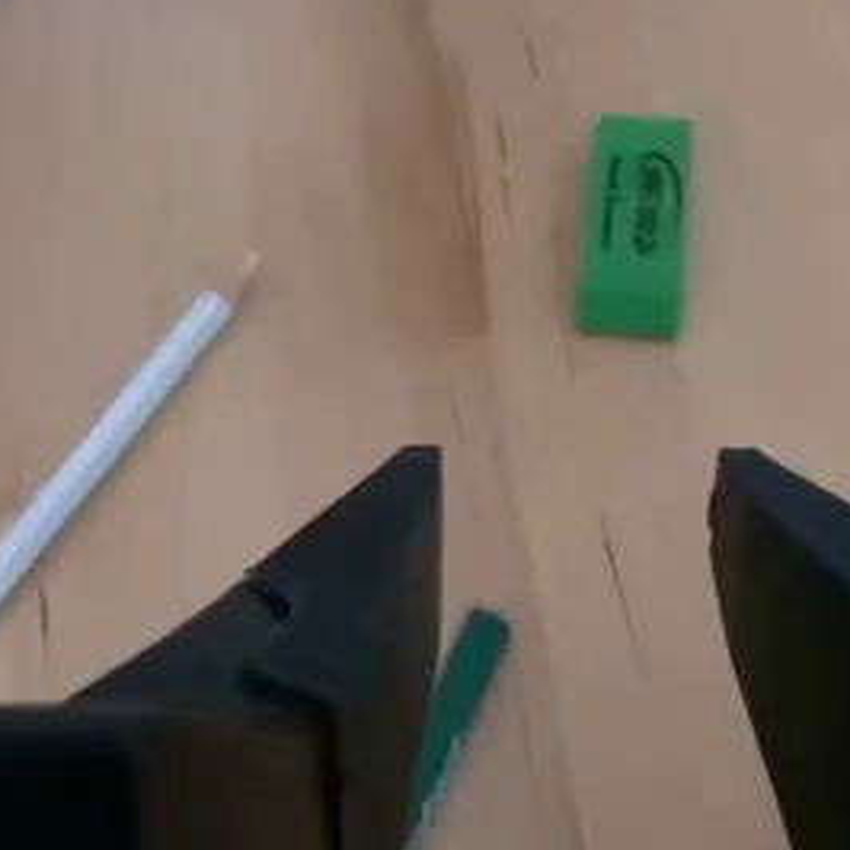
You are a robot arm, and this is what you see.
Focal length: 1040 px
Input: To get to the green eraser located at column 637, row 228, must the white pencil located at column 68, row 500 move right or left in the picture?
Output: right
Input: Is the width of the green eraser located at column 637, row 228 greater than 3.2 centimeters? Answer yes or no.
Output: no
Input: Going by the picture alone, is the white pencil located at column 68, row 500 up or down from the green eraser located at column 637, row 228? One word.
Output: down
